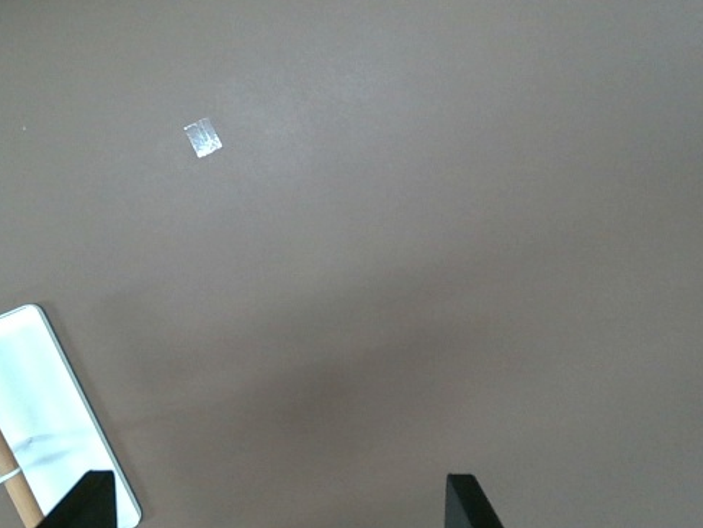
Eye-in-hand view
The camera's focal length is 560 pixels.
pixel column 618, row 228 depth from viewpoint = 53 cm
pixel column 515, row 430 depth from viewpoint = 55 cm
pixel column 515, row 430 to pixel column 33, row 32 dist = 58 cm
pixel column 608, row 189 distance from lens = 53 cm
